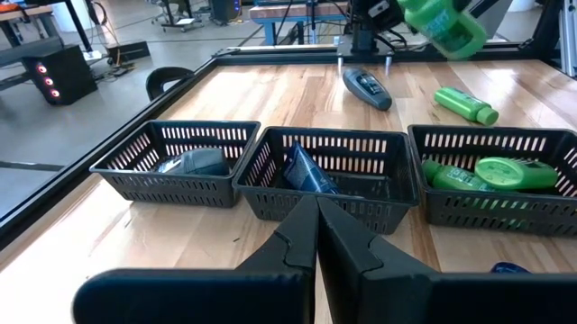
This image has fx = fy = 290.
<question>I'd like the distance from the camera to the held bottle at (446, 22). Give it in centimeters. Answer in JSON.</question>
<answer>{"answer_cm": 26.2}</answer>
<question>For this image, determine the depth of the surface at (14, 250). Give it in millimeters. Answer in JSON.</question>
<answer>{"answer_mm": 287}</answer>
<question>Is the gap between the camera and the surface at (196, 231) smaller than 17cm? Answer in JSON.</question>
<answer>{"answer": false}</answer>
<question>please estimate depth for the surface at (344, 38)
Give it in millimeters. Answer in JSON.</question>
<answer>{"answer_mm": 747}</answer>
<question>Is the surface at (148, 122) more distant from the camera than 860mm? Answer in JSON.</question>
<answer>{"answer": false}</answer>
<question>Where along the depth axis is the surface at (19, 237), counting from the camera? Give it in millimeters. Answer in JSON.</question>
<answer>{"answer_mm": 300}</answer>
